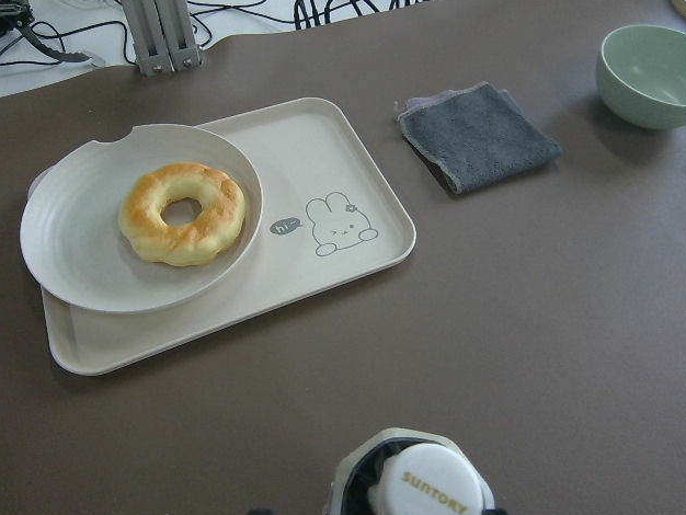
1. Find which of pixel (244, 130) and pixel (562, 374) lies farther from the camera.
Pixel (244, 130) is farther.
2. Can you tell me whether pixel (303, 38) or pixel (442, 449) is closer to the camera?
Pixel (442, 449), it seems.
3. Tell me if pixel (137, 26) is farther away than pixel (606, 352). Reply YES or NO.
YES.
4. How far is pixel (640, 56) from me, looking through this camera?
57 cm, roughly.
